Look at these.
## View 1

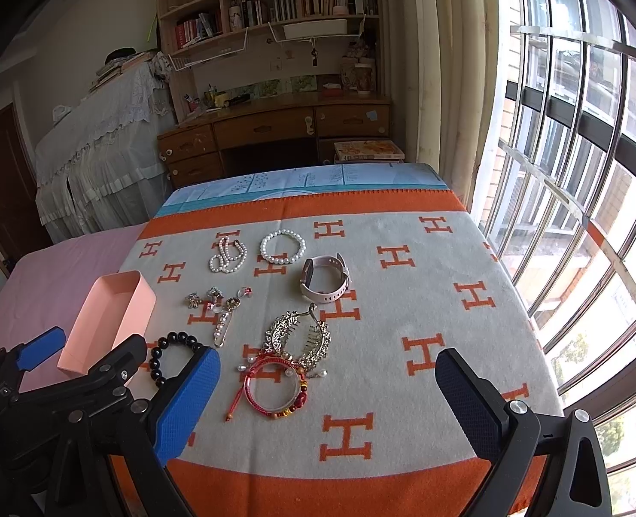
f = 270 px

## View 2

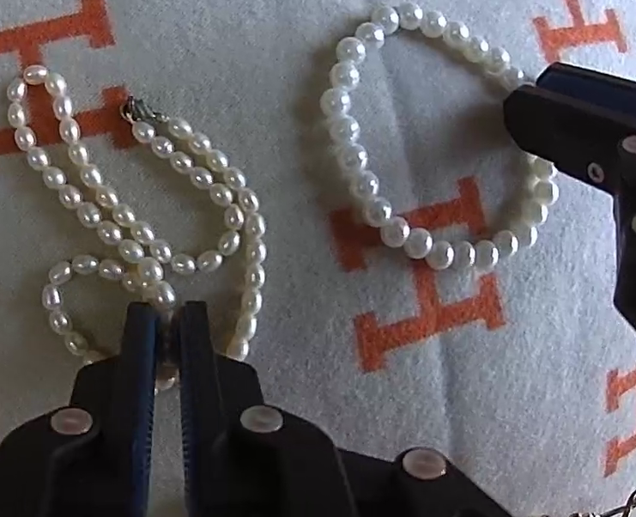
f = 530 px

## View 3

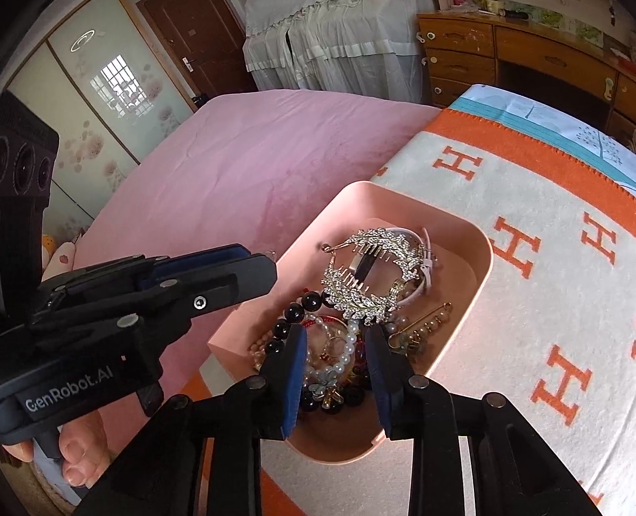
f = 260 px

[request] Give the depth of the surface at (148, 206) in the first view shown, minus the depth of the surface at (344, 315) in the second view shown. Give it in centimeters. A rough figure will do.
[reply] 115
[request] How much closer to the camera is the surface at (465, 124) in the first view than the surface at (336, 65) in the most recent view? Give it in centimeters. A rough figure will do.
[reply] 72
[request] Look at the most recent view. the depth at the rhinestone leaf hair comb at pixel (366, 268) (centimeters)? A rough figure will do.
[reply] 19
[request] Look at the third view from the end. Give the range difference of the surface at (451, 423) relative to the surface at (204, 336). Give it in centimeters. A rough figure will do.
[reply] -10
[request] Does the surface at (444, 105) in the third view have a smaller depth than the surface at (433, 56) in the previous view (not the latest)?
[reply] no
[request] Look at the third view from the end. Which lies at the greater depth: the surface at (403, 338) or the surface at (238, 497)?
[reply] surface at (403, 338)
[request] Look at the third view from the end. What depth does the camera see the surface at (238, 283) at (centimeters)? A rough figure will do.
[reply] 35
